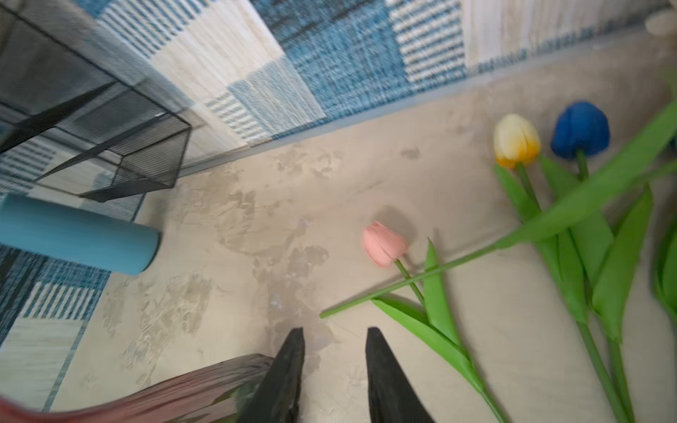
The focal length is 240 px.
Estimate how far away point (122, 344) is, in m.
0.444
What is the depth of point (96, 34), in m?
0.340
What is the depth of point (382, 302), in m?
0.232
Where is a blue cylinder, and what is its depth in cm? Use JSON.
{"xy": [55, 241], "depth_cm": 39.3}
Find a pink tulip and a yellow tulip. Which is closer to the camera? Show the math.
Pink tulip: pixel (384, 244), depth ≈ 22.3 cm
Yellow tulip: pixel (516, 135), depth ≈ 20.2 cm
Compare the depths: 20.2 < 22.3
Closer to the camera: yellow tulip
